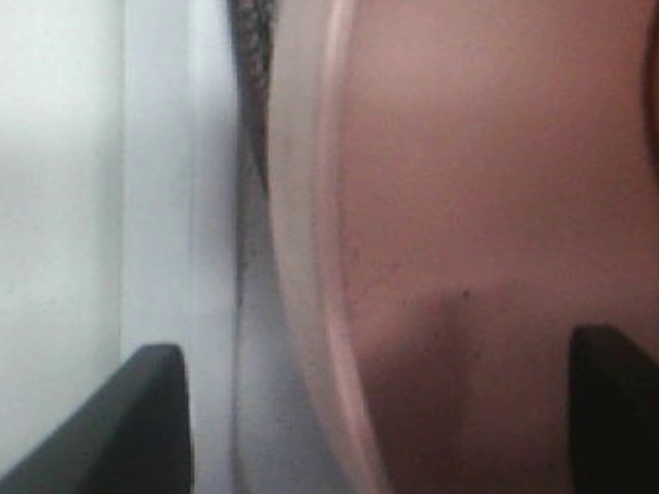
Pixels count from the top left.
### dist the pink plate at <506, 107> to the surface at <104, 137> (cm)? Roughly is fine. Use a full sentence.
The distance of the pink plate at <506, 107> from the surface at <104, 137> is about 7 centimeters.

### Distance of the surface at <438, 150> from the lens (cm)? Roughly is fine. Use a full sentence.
From the viewpoint of this photo, the surface at <438, 150> is 16 centimeters away.

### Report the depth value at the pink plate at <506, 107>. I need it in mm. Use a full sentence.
In this image, the depth of the pink plate at <506, 107> is roughly 165 millimeters.

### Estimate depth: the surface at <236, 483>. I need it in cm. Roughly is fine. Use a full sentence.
From the viewpoint of this photo, the surface at <236, 483> is 17 centimeters away.

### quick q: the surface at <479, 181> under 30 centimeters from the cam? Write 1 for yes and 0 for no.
1

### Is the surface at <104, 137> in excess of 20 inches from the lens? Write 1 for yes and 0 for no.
0

